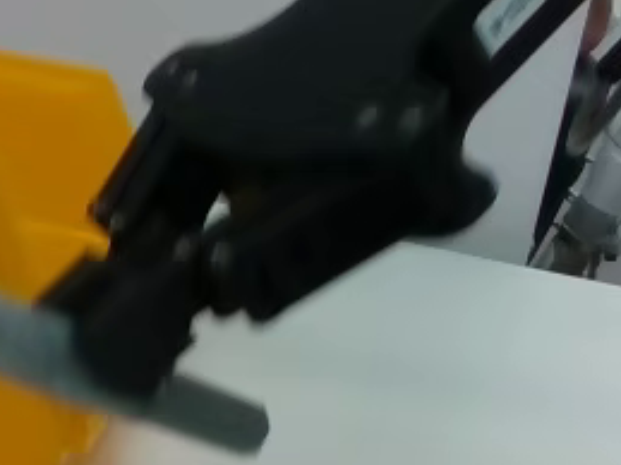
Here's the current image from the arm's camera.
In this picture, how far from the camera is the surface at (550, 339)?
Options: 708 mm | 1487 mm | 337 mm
708 mm

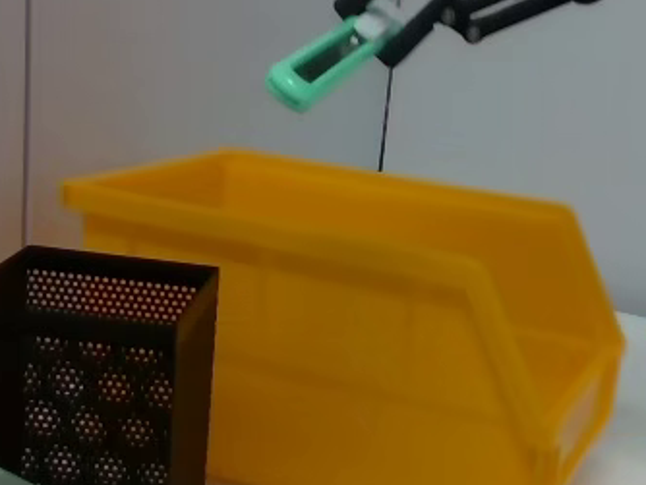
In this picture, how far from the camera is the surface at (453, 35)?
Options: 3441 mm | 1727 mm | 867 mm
867 mm

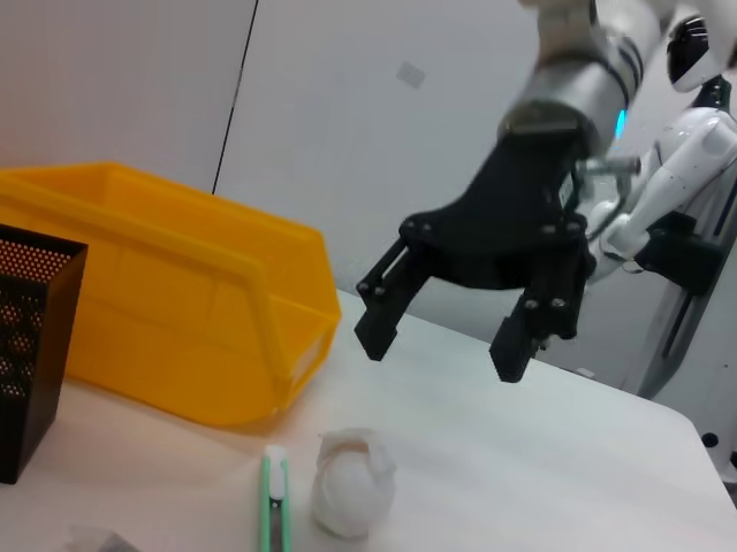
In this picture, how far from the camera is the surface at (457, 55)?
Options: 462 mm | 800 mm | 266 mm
800 mm

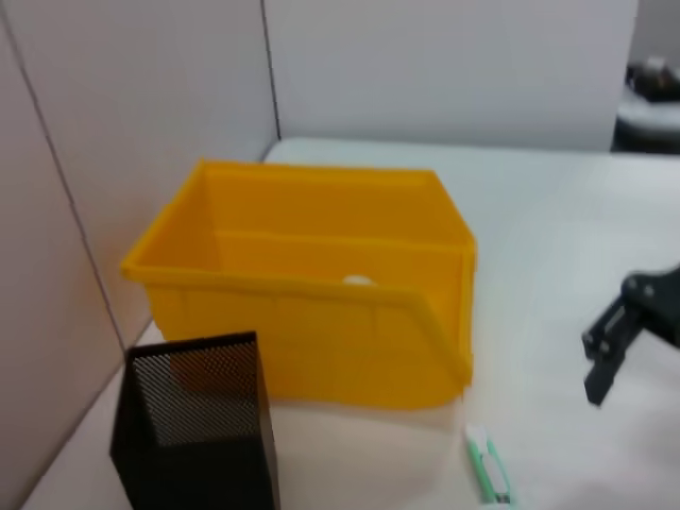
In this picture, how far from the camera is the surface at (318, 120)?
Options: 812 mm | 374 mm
812 mm

